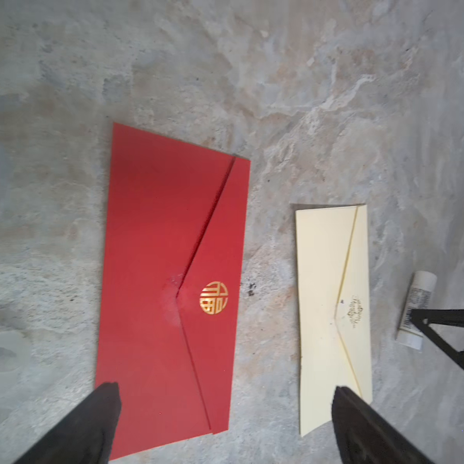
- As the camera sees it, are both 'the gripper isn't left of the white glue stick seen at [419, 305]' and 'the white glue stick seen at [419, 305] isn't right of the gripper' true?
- No
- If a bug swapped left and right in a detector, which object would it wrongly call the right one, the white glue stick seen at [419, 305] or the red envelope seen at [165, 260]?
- The red envelope
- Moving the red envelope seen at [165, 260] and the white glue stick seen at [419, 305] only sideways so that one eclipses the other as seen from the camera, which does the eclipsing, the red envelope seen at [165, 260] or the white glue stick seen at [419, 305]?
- The red envelope
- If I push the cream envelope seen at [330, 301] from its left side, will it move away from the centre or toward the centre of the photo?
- Away from the centre
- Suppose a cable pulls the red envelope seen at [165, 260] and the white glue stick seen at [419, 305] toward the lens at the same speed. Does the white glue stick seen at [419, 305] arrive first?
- No
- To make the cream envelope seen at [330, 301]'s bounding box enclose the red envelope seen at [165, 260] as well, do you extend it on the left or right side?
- Left
